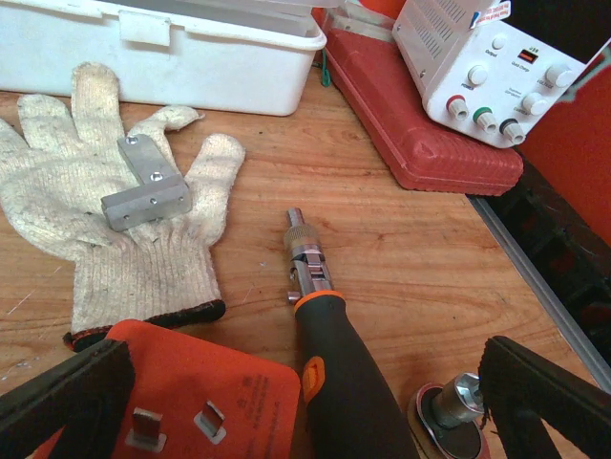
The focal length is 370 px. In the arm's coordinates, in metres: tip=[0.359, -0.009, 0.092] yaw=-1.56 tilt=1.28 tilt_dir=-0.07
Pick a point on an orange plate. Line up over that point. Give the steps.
Orange plate: at (191, 402)
Going straight down, the gripper lands at: (287, 389)
Offset right in the picture ≈ -0.027 m
Offset up in the picture ≈ -0.007 m
Picture right, in the arm's axes = (cos(yaw), sin(yaw)) = (cos(-1.56), sin(-1.56)) = (0.011, -1.000)
Picture up, in the arm's axes = (-sin(yaw), cos(yaw)) = (1.000, 0.011)
Move = offset right * picture right + offset up * picture up = -0.027 * (0.011, -1.000) + (-0.007) * (1.000, 0.011) = (-0.007, 0.027) m
Target = tip + move = (0.359, -0.009) + (-0.007, 0.027) = (0.352, 0.018) m
Distance to move = sqrt((-0.007)^2 + 0.027^2) = 0.028 m
Lined up before moving (within 0.02 m)? 0.028 >= 0.02, so no
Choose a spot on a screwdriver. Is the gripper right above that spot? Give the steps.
Screwdriver: at (339, 373)
Going straight down, the gripper lands at: (287, 389)
Offset right in the picture ≈ 0.025 m
Offset up in the picture ≈ 0.020 m
Picture right, in the arm's axes = (cos(yaw), sin(yaw)) = (cos(-1.56), sin(-1.56)) = (0.011, -1.000)
Picture up, in the arm's axes = (-sin(yaw), cos(yaw)) = (1.000, 0.011)
Move = offset right * picture right + offset up * picture up = 0.025 * (0.011, -1.000) + 0.020 * (1.000, 0.011) = (0.020, -0.025) m
Target = tip + move = (0.359, -0.009) + (0.020, -0.025) = (0.379, -0.034) m
Distance to move = sqrt(0.020^2 + (-0.025)^2) = 0.032 m
Lined up (within 0.02 m)? 0.032 >= 0.02, so no
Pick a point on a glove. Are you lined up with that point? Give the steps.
Glove: at (78, 196)
Going straight down, the gripper lands at: (287, 389)
Offset right in the picture ≈ -0.117 m
Offset up in the picture ≈ 0.117 m
Picture right, in the arm's axes = (cos(yaw), sin(yaw)) = (cos(-1.56), sin(-1.56)) = (0.011, -1.000)
Picture up, in the arm's axes = (-sin(yaw), cos(yaw)) = (1.000, 0.011)
Move = offset right * picture right + offset up * picture up = -0.117 * (0.011, -1.000) + 0.117 * (1.000, 0.011) = (0.116, 0.118) m
Target = tip + move = (0.359, -0.009) + (0.116, 0.118) = (0.475, 0.109) m
Distance to move = sqrt(0.116^2 + 0.118^2) = 0.165 m
Lined up (within 0.02 m)? 0.165 >= 0.02, so no
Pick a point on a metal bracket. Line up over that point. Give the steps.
Metal bracket: at (143, 186)
Going straight down, the gripper lands at: (287, 389)
Offset right in the picture ≈ -0.079 m
Offset up in the picture ≈ 0.116 m
Picture right, in the arm's axes = (cos(yaw), sin(yaw)) = (cos(-1.56), sin(-1.56)) = (0.011, -1.000)
Picture up, in the arm's axes = (-sin(yaw), cos(yaw)) = (1.000, 0.011)
Move = offset right * picture right + offset up * picture up = -0.079 * (0.011, -1.000) + 0.116 * (1.000, 0.011) = (0.115, 0.080) m
Target = tip + move = (0.359, -0.009) + (0.115, 0.080) = (0.474, 0.071) m
Distance to move = sqrt(0.115^2 + 0.080^2) = 0.140 m
Lined up before moving (within 0.02 m)? 0.140 >= 0.02, so no
